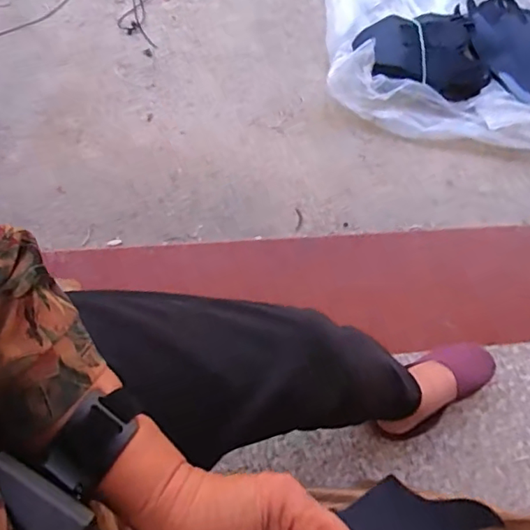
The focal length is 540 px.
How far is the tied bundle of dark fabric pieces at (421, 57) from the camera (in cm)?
118.7
